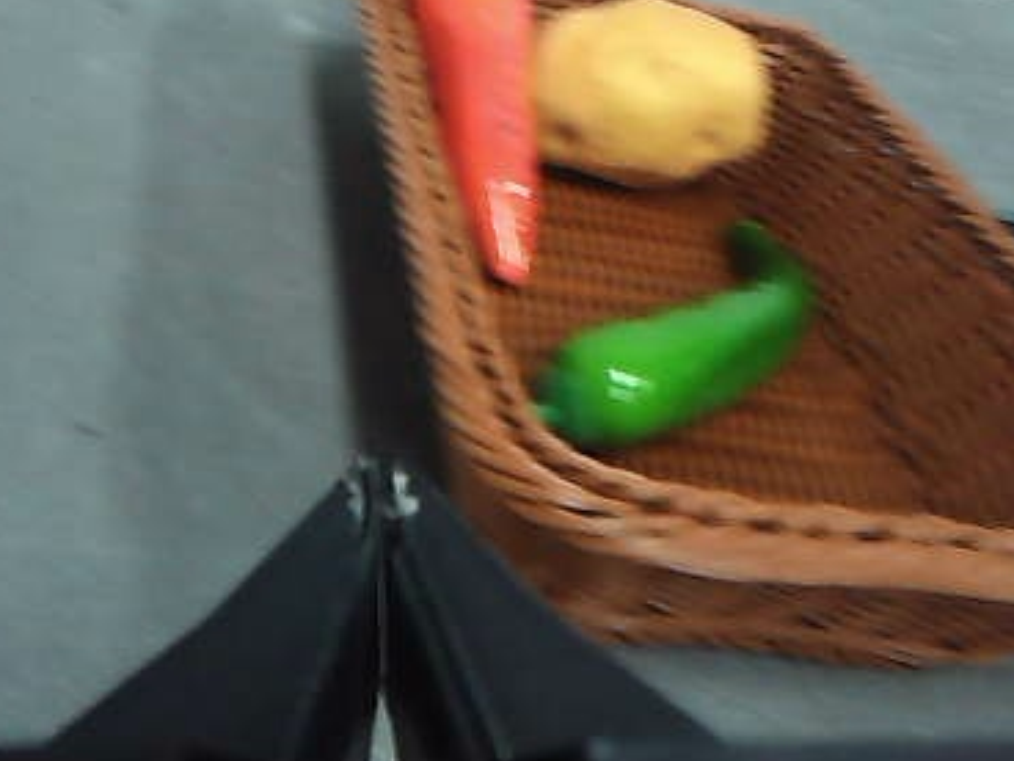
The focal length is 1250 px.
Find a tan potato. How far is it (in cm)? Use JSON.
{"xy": [657, 86], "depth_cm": 41.2}
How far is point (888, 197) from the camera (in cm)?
41.1
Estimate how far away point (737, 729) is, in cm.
27.5
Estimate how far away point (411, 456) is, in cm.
31.9
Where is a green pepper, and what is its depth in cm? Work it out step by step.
Position in the image: (684, 365)
Opposite edges: (654, 313), (718, 409)
Size in pixels = sqrt((718 - 654)^2 + (409 - 313)^2) = 115 px
True size ≈ 2.9 cm
Distance = focal length * true size / size in pixels = 1250 * 2.9 / 115 = 31.5 cm
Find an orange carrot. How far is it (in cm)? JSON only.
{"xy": [478, 84], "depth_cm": 39.1}
